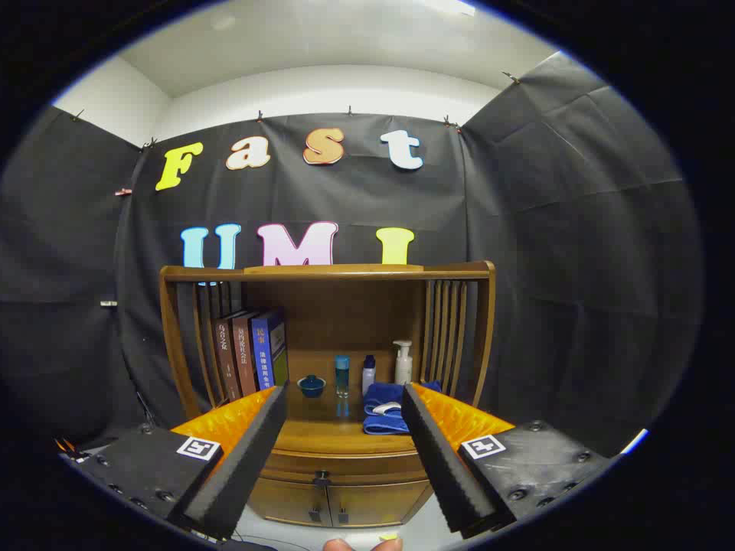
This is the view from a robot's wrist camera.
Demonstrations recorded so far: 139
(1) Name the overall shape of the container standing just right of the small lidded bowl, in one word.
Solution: Cylindrical
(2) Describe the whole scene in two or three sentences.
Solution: A wooden cabinet with an open shelf stands in front of black sheeting, holding a few books, a lidded bowl, some bottles and a folded blue cloth. Large colorful letters are fixed to the sheeting above it. Two gripper jaws with orange parts and square markers reach in from the bottom of the view.
(3) What distance separates the spot at column 456, row 208 from the camera, in cm? Round it. Leave out the unit.
Solution: 109
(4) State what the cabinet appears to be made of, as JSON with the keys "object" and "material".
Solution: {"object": "cabinet", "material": "wood"}
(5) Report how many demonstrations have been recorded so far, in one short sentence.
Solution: So far, 139 demonstrations have been recorded.
(6) Report the point-to-point distance between the spot at column 313, row 157 and the spot at column 324, row 432. Give it in cm. Round it. Leave out the unit.
Solution: 119
(7) I'm wondering how far the spot at column 345, row 428 is from the spot at column 313, row 234. Give it in cm. Round it. Leave out the unit.
Solution: 82
(8) What distance separates the spot at column 456, row 208 from the spot at column 373, row 352, in cm? Round it. Leave out the unit.
Solution: 82
